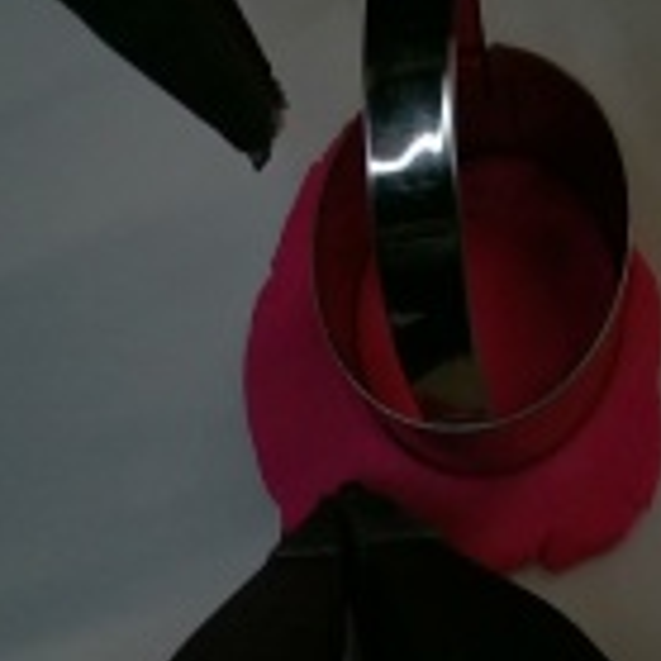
Looking at this photo, is point column 549, row 549 or the board seen at column 54, row 416 farther from where the picture was taken?
A) point column 549, row 549
B) the board seen at column 54, row 416
B)
What is the distance between the camera and point column 601, row 425?
A) 62mm
B) 141mm
C) 212mm
D) 94mm
B)
Compute the depth of point column 216, row 254 in camera coordinates.
A) 123mm
B) 77mm
C) 49mm
D) 196mm
D)
Guess how far the dough seen at column 506, row 520 is from the lens.
A) 283mm
B) 404mm
C) 198mm
D) 139mm
D)
is point column 530, row 568 nearer to camera compared to point column 26, row 297
A) No
B) Yes
B)
